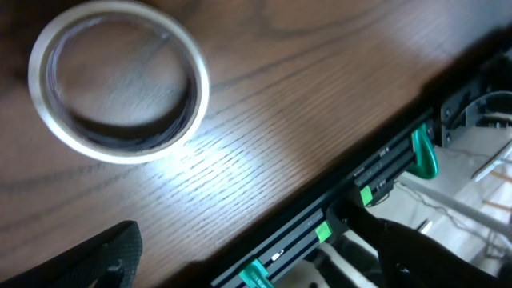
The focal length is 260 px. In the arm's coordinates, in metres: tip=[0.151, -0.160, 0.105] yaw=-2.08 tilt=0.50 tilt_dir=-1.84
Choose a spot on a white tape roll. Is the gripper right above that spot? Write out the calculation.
White tape roll: at (120, 80)
Going straight down, the gripper lands at: (182, 141)
Gap right in the image ≈ -0.035 m
Gap up in the image ≈ 0.047 m
Image right, in the arm's axes = (cos(yaw), sin(yaw)) = (cos(-2.08), sin(-2.08)) = (-0.487, -0.873)
Image up, in the arm's axes = (-sin(yaw), cos(yaw)) = (0.873, -0.487)
Move = gap right * image right + gap up * image up = -0.035 * (-0.487, -0.873) + 0.047 * (0.873, -0.487) = (0.058, 0.008) m
Target = tip + move = (0.151, -0.160) + (0.058, 0.008) = (0.209, -0.152) m
Distance to move = sqrt(0.058^2 + 0.008^2) = 0.059 m
Lined up (within 0.02 m)? 0.059 >= 0.02, so no
